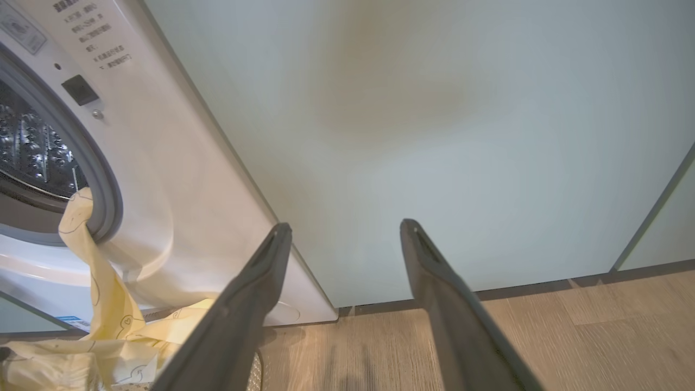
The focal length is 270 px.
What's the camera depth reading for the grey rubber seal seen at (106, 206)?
The grey rubber seal seen at (106, 206) sits 31.2 cm from the camera.
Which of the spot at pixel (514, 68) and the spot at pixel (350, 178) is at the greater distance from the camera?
Of the spot at pixel (514, 68) and the spot at pixel (350, 178), the one with the larger depth is the spot at pixel (350, 178).
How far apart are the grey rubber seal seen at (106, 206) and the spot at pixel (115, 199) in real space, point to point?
Between the grey rubber seal seen at (106, 206) and the spot at pixel (115, 199), the distance is 2.1 cm.
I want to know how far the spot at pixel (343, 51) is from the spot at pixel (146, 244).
Measured point to point, the spot at pixel (343, 51) and the spot at pixel (146, 244) are 36.8 cm apart.
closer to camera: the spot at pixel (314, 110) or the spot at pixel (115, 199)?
Between the spot at pixel (314, 110) and the spot at pixel (115, 199), the one closer to the camera is the spot at pixel (314, 110).
